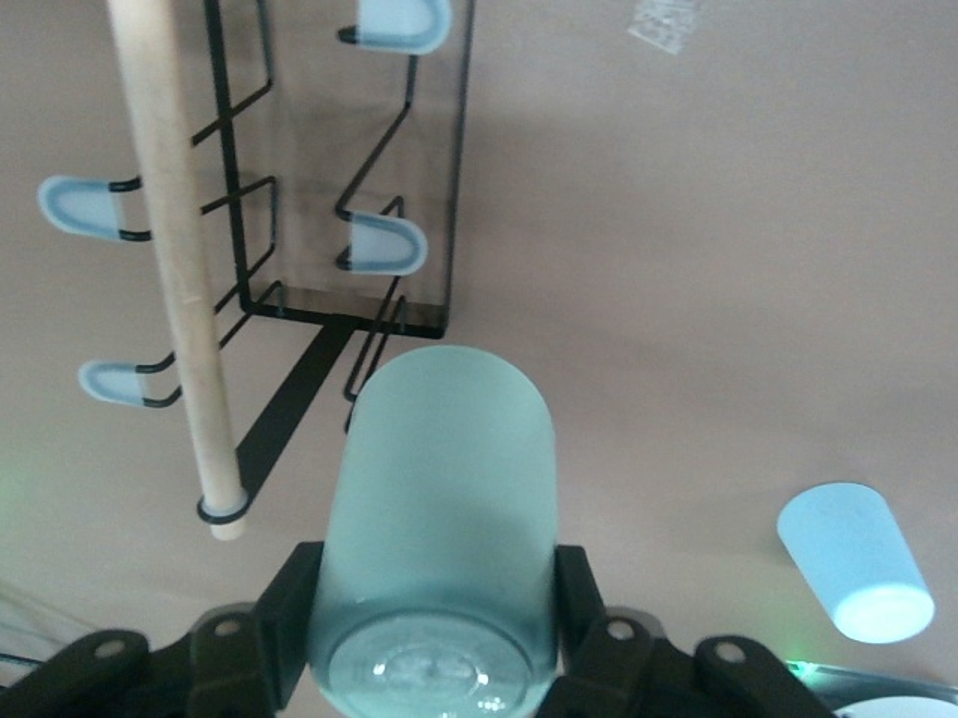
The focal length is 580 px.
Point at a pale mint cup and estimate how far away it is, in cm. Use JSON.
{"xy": [440, 494], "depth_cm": 13.7}
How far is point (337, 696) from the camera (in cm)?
12.9
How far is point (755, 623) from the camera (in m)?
0.50
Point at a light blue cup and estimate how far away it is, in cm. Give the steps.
Position in the image: (855, 563)
Opposite edges: (810, 588), (906, 540)
Size in the image = √((906 - 810)² + (588 - 540)²) = 107 px
True size ≈ 6.9 cm
Depth = focal length × true size / size in the image = 580 × 6.9 / 107 = 37.4 cm
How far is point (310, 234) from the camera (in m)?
0.35
